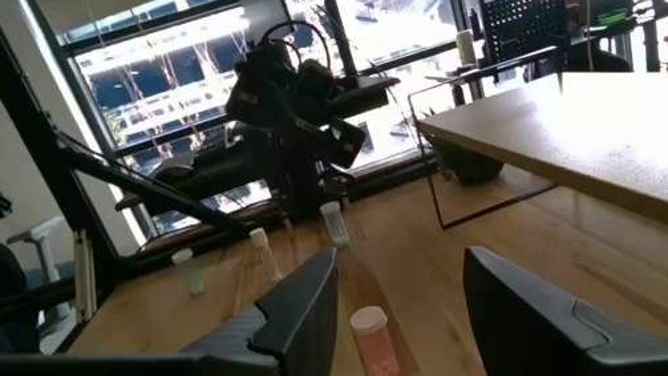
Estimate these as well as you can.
depth at the surface at 122,195: 0.81 meters
lens-to-surface at 3,298 distance: 0.79 meters
the surface at 7,326 observed depth: 0.79 meters
the surface at 19,215 → the surface at 3,298 length: 3.03 meters
the surface at 83,33 observed depth: 3.30 meters
